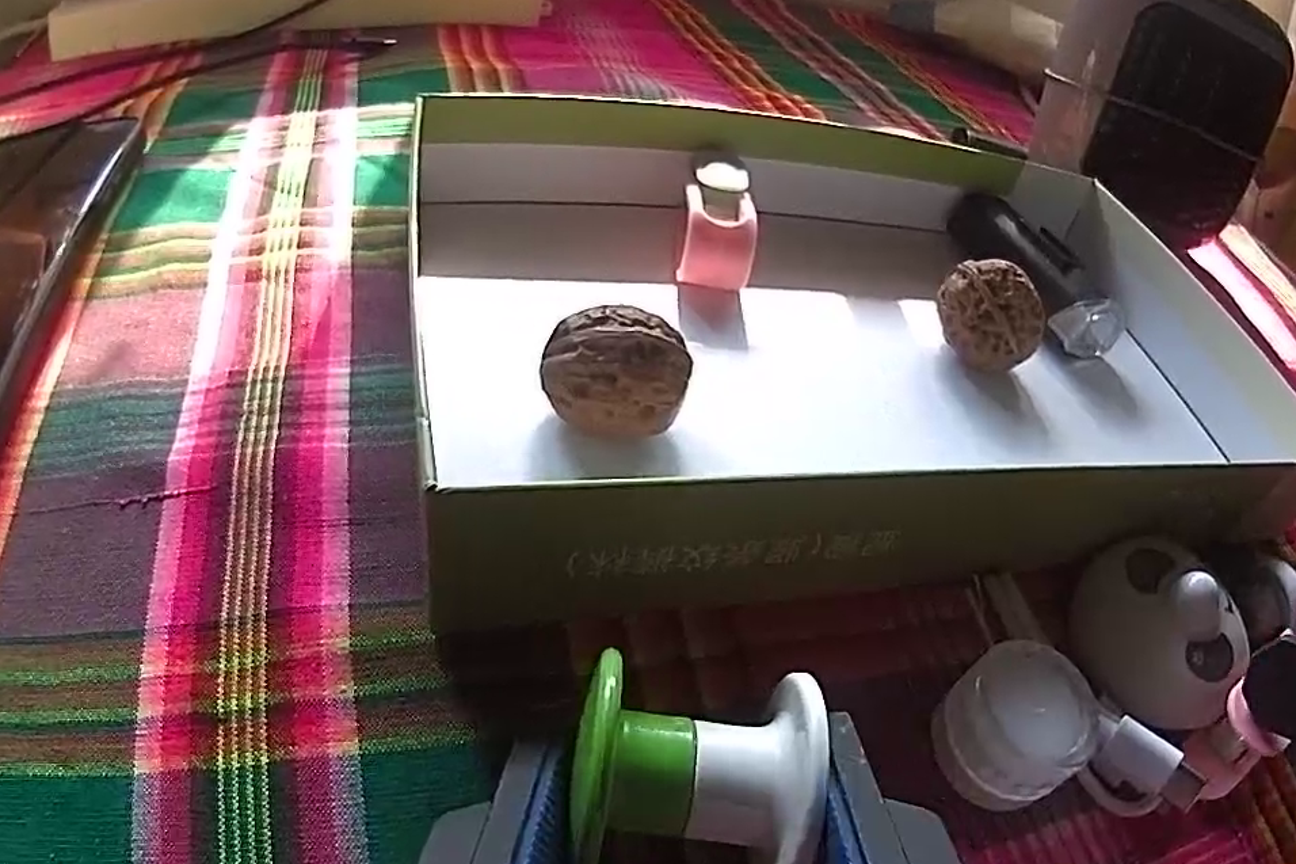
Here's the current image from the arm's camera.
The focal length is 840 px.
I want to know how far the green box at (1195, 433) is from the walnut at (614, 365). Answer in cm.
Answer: Approx. 19.2cm
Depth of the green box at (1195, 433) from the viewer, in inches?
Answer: Approx. 9.1in
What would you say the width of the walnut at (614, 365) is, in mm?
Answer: Approx. 29mm
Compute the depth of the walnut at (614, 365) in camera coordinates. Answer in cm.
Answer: Approx. 15.7cm
